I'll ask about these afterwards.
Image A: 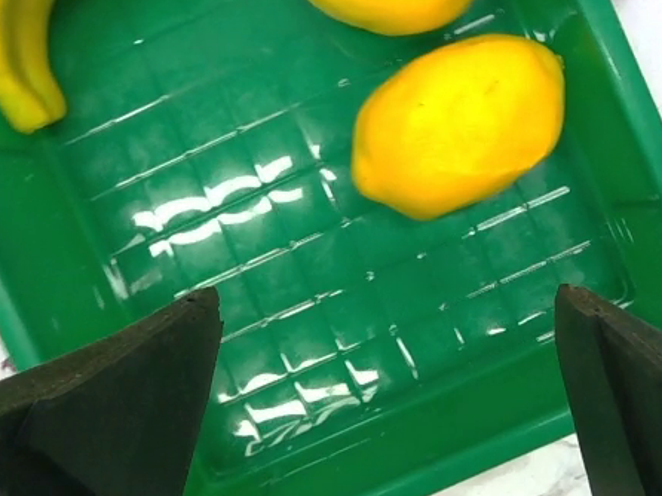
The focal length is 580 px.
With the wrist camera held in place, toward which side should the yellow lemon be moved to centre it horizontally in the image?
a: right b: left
b
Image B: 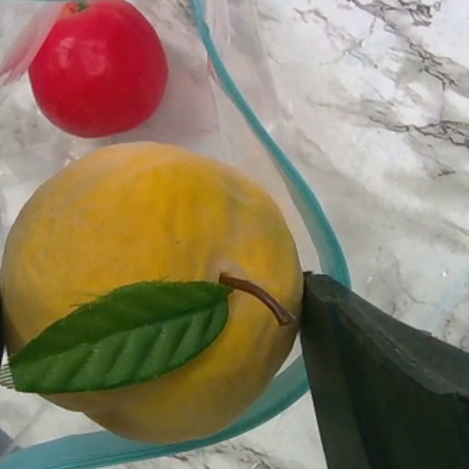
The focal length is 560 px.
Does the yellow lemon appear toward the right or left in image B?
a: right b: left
b
